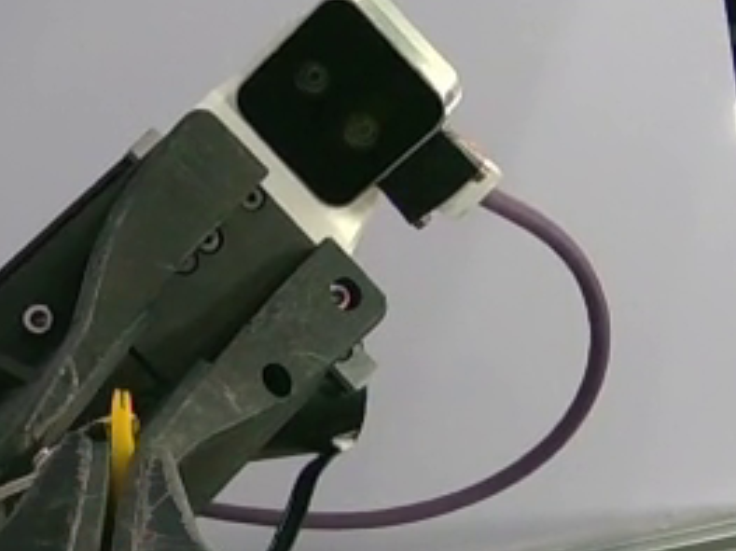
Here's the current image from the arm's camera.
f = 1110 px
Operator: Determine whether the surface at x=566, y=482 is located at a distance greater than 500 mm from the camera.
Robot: Yep
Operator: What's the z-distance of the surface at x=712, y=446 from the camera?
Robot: Roughly 935 mm
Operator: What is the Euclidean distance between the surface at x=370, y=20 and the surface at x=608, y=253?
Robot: Roughly 644 mm
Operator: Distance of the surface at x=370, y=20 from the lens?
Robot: Roughly 267 mm
